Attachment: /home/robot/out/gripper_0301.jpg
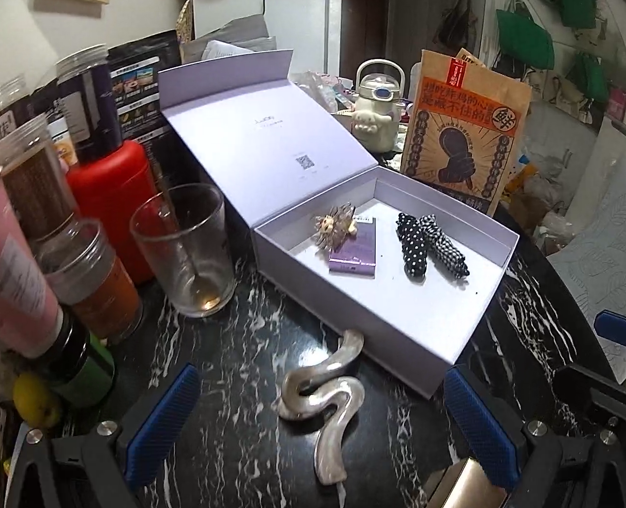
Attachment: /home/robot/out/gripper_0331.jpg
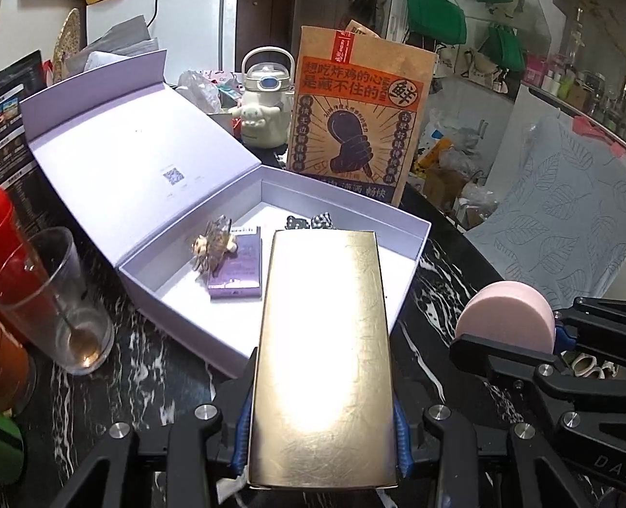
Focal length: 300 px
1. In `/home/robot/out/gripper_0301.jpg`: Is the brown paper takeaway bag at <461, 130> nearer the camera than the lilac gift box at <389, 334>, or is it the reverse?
The lilac gift box
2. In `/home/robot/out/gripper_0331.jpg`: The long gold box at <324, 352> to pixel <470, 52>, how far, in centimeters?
257.2 cm
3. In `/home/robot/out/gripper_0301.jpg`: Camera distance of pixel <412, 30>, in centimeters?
233.7 cm
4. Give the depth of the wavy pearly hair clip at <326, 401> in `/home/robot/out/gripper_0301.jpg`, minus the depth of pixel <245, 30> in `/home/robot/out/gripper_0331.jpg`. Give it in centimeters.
-264.6 cm
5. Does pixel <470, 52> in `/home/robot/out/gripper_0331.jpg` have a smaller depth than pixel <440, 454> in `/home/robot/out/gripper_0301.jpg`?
No
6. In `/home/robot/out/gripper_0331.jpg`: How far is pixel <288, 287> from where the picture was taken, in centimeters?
10.7 cm
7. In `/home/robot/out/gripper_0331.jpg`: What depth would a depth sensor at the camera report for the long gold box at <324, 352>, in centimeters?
9.1 cm
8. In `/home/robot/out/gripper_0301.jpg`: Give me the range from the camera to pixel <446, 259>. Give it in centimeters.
31.5 cm
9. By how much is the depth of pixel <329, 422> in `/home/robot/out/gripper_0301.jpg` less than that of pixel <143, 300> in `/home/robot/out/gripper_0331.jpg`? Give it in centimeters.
4.8 cm
